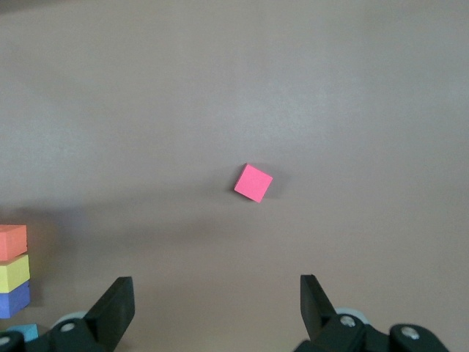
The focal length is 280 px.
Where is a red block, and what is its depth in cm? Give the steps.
Pixel: (13, 246)
Opposite edges: (13, 225), (13, 257)
Span in the image = 257 - 225 = 32 px
Physical span ≈ 7.0 cm
Distance = focal length · physical span / span in the image = 280 · 7.0 / 32 = 61.2 cm
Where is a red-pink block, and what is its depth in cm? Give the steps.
Pixel: (253, 183)
Opposite edges: (240, 176), (266, 190)
Span in the image = √((266 - 240)² + (190 - 176)²) = 30 px
Physical span ≈ 6.0 cm
Distance = focal length · physical span / span in the image = 280 · 6.0 / 30 = 56.0 cm
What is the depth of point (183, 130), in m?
0.63
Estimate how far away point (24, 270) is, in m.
0.64
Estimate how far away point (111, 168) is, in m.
0.64
